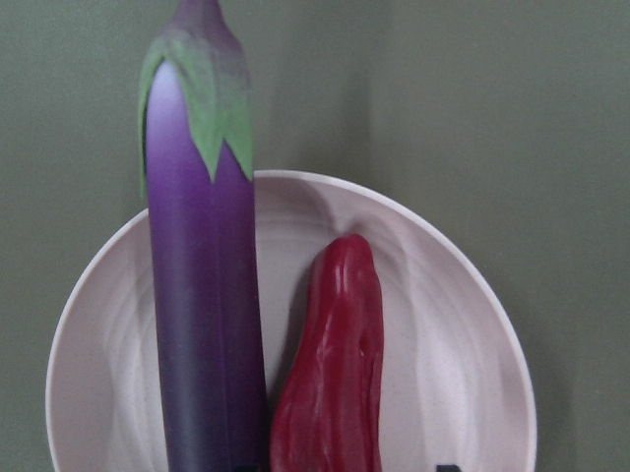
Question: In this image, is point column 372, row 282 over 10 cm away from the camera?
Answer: Yes

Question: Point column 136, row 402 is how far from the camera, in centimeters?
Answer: It's about 21.7 cm away.

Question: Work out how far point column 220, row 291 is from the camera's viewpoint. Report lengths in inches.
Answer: It's about 6.2 in away.

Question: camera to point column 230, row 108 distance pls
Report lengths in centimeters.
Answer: 14.3 cm, roughly.

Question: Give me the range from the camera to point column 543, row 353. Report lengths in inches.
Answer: That's 7.5 in.

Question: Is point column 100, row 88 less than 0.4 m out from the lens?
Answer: Yes

